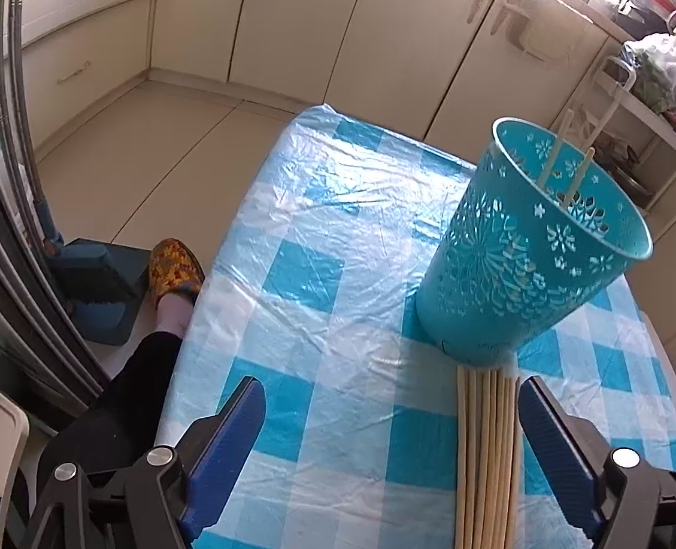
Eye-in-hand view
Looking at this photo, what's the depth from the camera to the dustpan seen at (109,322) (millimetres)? 567 millimetres
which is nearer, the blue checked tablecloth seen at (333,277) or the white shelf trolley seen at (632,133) the blue checked tablecloth
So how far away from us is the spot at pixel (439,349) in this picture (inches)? 10.8 inches
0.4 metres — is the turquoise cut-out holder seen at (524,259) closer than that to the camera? yes
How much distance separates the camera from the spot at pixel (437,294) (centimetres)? 25.9 centimetres
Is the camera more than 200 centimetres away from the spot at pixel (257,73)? no
